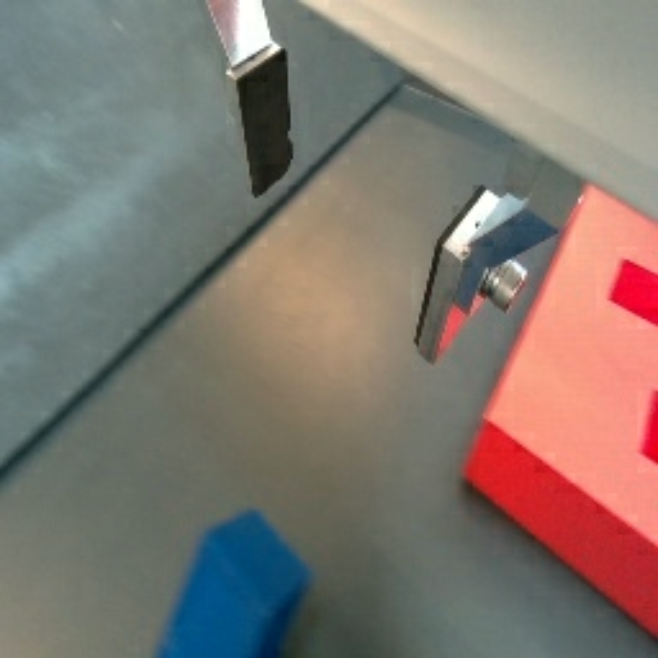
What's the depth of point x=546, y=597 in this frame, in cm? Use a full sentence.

From where the picture was taken, point x=546, y=597 is about 20.4 centimetres away.

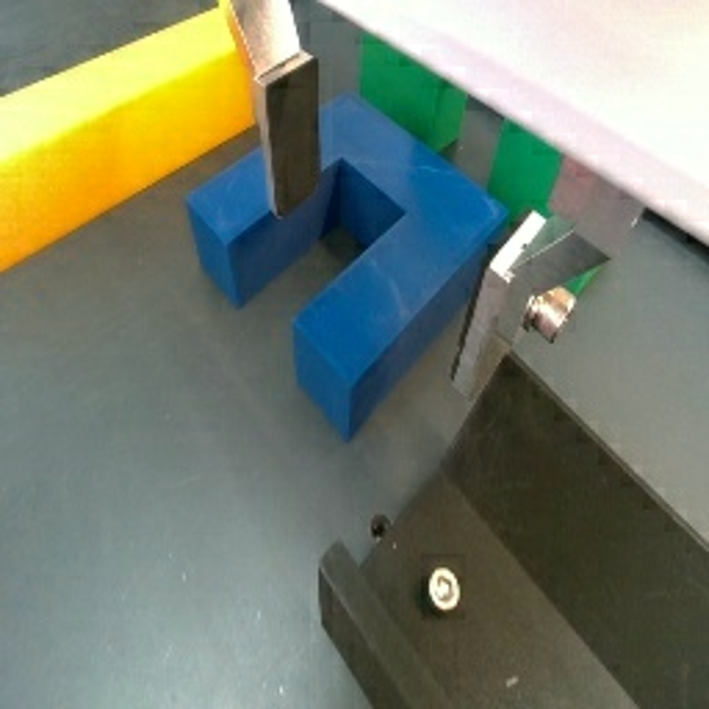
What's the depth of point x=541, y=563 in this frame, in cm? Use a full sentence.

From where the picture was taken, point x=541, y=563 is about 13.9 centimetres away.

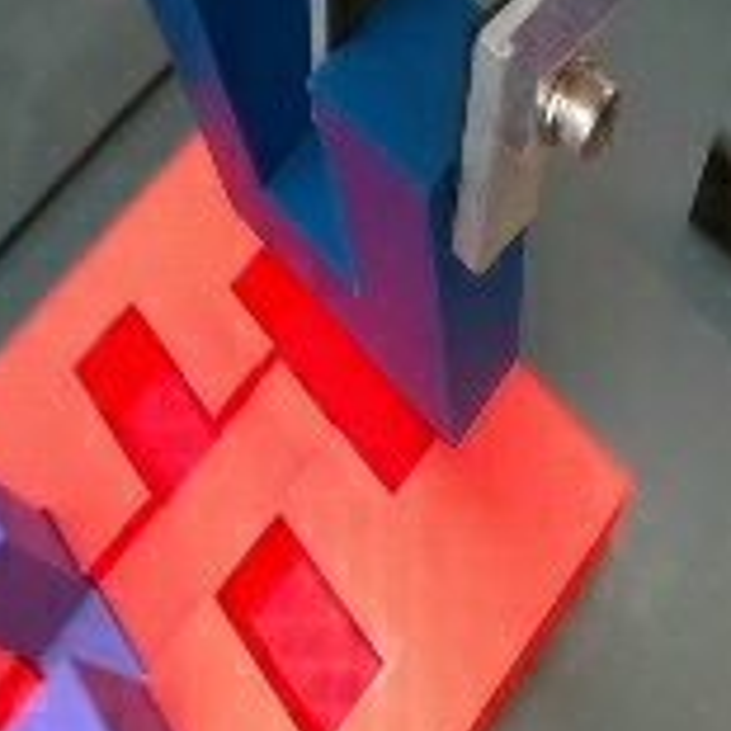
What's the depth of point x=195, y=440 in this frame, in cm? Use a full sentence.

From where the picture was taken, point x=195, y=440 is about 34.9 centimetres away.

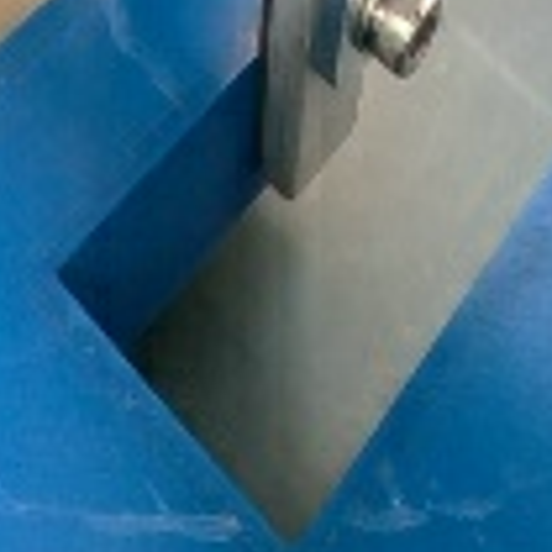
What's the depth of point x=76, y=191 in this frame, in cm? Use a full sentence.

From where the picture was taken, point x=76, y=191 is about 12.0 centimetres away.

